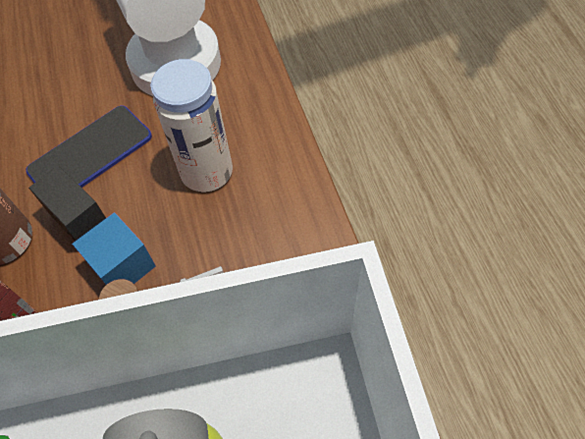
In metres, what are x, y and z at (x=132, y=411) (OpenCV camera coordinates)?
(-0.148, 0.178, 0.533)

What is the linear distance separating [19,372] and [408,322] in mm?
865

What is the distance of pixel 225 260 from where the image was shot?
609 millimetres

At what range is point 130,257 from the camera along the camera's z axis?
1.841 feet

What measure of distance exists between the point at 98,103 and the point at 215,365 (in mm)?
377

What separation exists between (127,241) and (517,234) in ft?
3.188

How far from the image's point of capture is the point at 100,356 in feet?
1.556

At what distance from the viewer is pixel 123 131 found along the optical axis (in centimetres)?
68.9

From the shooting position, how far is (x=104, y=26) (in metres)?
0.792

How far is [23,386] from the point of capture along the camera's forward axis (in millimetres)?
494

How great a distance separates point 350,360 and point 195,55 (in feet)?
1.352

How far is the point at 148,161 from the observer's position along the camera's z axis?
26.60 inches

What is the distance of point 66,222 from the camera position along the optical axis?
0.571 meters

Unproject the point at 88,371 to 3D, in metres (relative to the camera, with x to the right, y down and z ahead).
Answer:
(-0.178, 0.133, 0.499)

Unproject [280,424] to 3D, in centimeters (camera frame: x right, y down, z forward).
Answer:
(-1.1, 18.5, 52.4)

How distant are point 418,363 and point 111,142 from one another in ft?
2.492

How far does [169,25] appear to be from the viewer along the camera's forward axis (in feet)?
2.075
